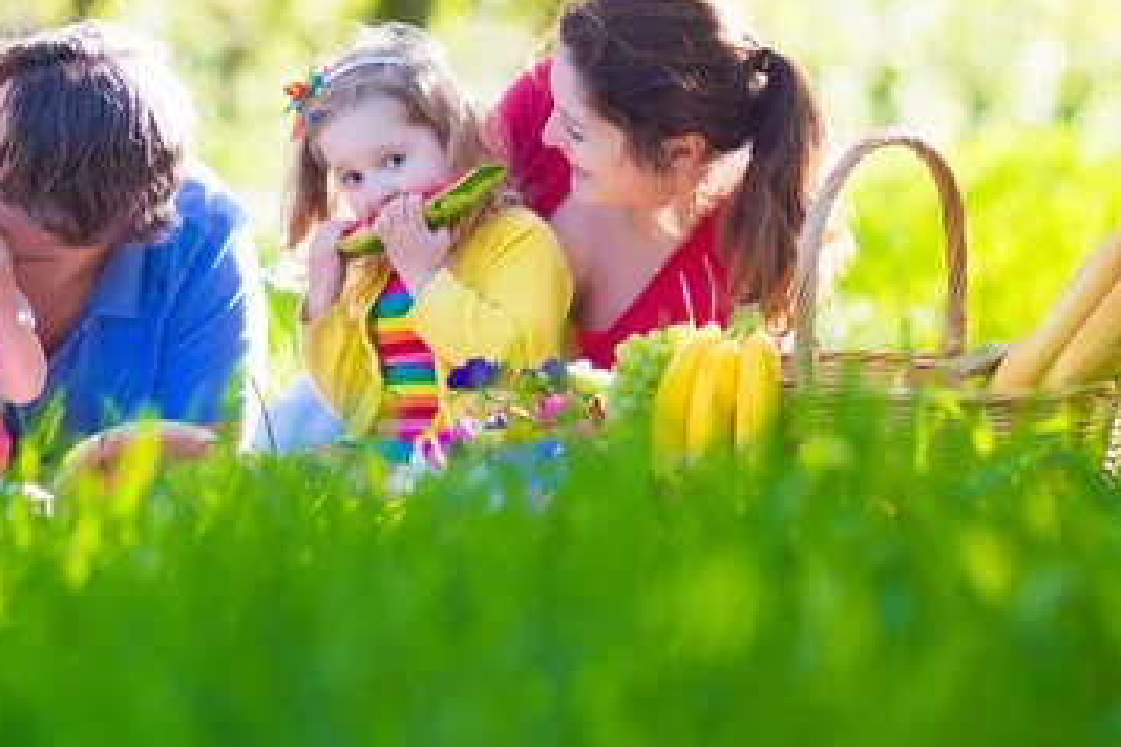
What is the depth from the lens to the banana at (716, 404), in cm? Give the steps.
Edge pixels: (718, 341), (707, 452)
Real size parallel to the image plane ≈ 17.4 cm
Apparent size = √((718 − 707)² + (452 − 341)²) = 112 px
Focal length ≈ 2020 px
Depth = focal length × real size / apparent size = 2020 × 17.4 / 112 = 313.8 cm
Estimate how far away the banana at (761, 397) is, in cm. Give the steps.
Edge pixels: (761, 330), (755, 444)
Real size parallel to the image plane ≈ 17.5 cm
Apparent size = √((761 − 755)² + (444 − 330)²) = 114 px
Depth = focal length × real size / apparent size = 2020 × 17.5 / 114 = 310.1 cm
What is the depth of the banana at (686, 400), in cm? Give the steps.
Edge pixels: (711, 324), (665, 461)
Real size parallel to the image plane ≈ 22.9 cm
Apparent size = √((711 − 665)² + (461 − 324)²) = 145 px
Depth = focal length × real size / apparent size = 2020 × 22.9 / 145 = 319.0 cm
